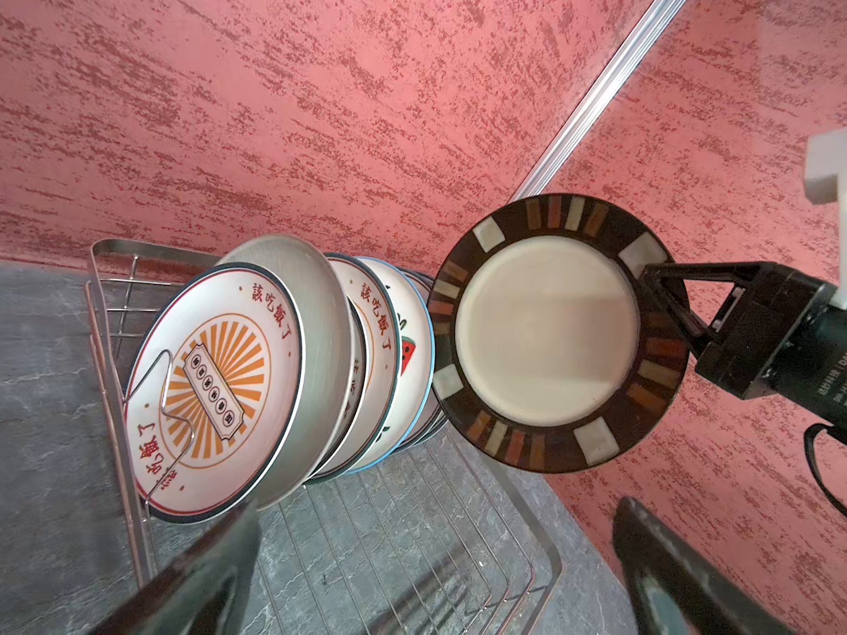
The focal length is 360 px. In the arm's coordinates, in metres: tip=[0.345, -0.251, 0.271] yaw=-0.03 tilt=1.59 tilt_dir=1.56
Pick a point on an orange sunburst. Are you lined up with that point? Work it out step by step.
Orange sunburst: pixel (218, 385)
Going straight down, the gripper lands: below the picture
Gap right in the picture ≈ -0.091 m
Gap up in the picture ≈ 0.168 m
Picture right, in the arm's axes = (cos(yaw), sin(yaw)) = (cos(-0.03), sin(-0.03)) = (1.000, -0.030)
Picture up, in the arm's axes = (-sin(yaw), cos(yaw)) = (0.030, 1.000)
Move = gap right × picture right + gap up × picture up = -0.091 × (1.000, -0.030) + 0.168 × (0.030, 1.000) = (-0.086, 0.171) m
Goal = tip + move = (0.345, -0.251) + (-0.086, 0.171) = (0.259, -0.080) m
Distance to move = √((-0.086)² + 0.171²) = 0.191 m
Lined up (within 0.02 m)? 0.191 ≥ 0.02, so no
